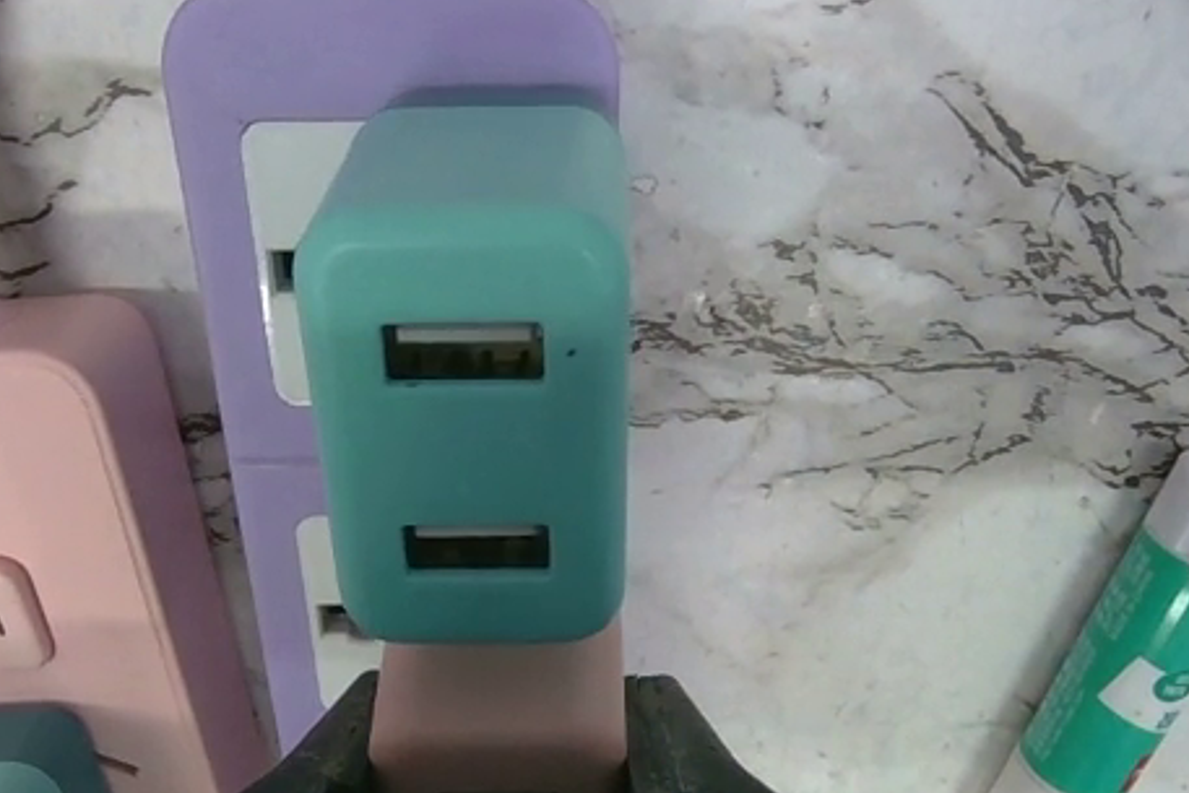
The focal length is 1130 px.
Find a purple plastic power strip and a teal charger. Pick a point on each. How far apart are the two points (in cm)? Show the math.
Purple plastic power strip: pixel (329, 32), depth ≈ 11.4 cm
Teal charger: pixel (467, 248), depth ≈ 8.4 cm
Gap across the image ≈ 3.5 cm
Depth gap = 11.4 - 8.4 = 3.0 cm
Straight-line distance = √(gap across the image² + depth gap²) = √(3.5² + 3.0²) = 4.6 cm
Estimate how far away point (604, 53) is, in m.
0.118
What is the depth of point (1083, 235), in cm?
15.8
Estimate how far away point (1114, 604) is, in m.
0.180
